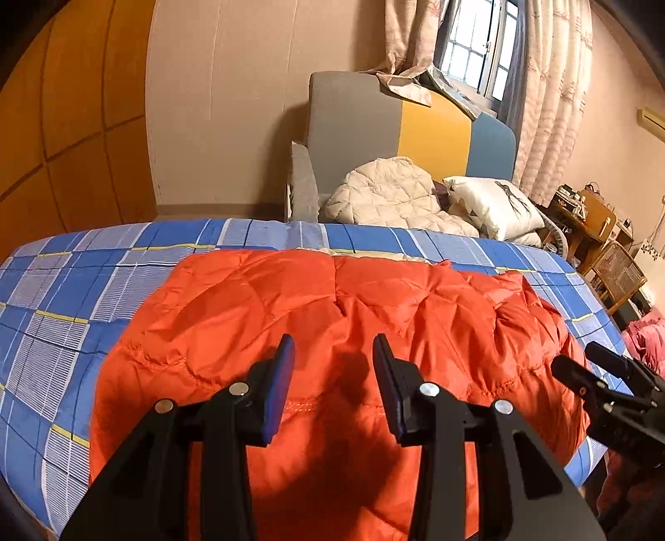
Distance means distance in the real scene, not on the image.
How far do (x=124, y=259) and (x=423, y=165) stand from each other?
1.093 metres

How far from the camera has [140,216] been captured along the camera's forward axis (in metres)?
1.104

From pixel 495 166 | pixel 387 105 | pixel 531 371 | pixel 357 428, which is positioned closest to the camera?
pixel 357 428

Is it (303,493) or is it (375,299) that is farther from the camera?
(375,299)

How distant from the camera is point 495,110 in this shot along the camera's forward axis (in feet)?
3.524

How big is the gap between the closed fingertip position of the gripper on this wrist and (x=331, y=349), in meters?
0.018

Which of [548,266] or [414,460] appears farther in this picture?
[548,266]

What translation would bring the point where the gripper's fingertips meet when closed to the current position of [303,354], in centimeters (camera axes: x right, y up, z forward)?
(-1.6, -0.9, 1.2)

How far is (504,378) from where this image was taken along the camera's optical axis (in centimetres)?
13.6

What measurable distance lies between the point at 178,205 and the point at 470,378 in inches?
64.50

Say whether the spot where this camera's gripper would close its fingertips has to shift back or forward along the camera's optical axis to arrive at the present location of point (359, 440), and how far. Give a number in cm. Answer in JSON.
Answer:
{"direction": "back", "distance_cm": 2.4}

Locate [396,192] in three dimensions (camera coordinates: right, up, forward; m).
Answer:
(0.220, 0.296, 0.838)

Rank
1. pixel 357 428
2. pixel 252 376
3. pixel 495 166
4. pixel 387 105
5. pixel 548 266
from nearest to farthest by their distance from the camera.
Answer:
pixel 252 376, pixel 357 428, pixel 548 266, pixel 387 105, pixel 495 166

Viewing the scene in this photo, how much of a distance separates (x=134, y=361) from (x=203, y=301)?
69mm

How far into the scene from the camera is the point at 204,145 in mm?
1114

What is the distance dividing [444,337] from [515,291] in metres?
0.185

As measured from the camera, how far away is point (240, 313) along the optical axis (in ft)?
0.545

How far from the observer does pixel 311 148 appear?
0.900m

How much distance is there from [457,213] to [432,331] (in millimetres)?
867

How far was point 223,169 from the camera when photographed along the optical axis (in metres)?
1.228

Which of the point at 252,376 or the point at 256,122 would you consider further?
the point at 256,122

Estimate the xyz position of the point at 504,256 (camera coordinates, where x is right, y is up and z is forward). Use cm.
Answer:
(39.9, 5.2, 50.1)

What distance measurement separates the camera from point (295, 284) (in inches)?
7.62

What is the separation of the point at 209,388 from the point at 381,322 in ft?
0.383

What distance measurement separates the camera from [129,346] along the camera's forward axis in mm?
125

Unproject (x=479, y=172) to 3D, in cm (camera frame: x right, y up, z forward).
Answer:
(72.1, 51.7, 104.1)

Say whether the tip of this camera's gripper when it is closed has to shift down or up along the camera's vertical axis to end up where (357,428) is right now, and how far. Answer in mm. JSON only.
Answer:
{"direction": "down", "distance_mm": 38}
